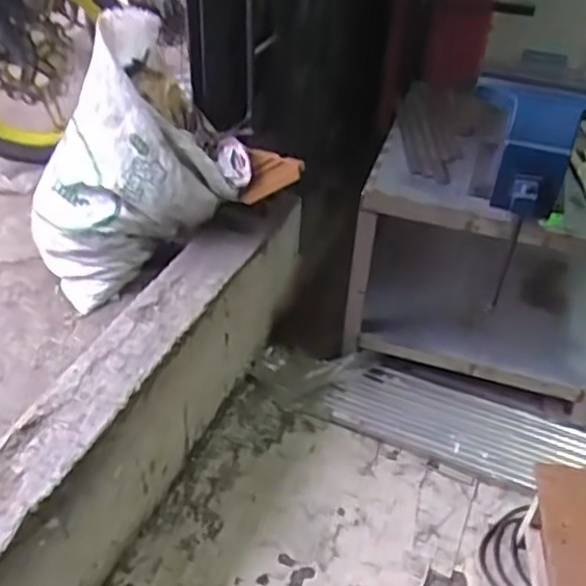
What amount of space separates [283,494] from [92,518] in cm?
43.7

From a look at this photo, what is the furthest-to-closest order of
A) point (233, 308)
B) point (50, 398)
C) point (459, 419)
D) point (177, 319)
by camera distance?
1. point (459, 419)
2. point (233, 308)
3. point (177, 319)
4. point (50, 398)

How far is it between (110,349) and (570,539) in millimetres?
880

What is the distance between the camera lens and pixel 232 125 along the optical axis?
1.45 meters

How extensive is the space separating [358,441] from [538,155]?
761 millimetres

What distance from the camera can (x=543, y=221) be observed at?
1.31m

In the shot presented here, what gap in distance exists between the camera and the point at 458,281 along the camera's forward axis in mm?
1519

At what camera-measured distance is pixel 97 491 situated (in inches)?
45.44

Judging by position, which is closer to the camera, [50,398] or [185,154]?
[50,398]

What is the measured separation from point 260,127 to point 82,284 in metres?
0.61

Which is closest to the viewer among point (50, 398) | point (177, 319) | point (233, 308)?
point (50, 398)

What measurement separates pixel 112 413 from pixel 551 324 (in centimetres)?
108.7

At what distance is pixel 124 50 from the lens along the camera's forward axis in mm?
1343

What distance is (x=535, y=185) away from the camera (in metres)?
1.20

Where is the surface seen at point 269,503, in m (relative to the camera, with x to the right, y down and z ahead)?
(-0.051, 0.455, 1.433)

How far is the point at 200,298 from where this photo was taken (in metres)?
1.34

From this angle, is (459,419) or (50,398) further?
(459,419)

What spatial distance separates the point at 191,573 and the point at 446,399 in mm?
735

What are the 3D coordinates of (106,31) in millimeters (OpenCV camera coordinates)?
(-364, -510, 1303)

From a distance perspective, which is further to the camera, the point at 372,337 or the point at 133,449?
the point at 372,337

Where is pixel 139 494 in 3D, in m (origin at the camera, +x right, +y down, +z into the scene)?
(-0.301, 0.396, 1.306)

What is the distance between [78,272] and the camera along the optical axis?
1501mm

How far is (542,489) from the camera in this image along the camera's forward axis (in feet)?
4.01
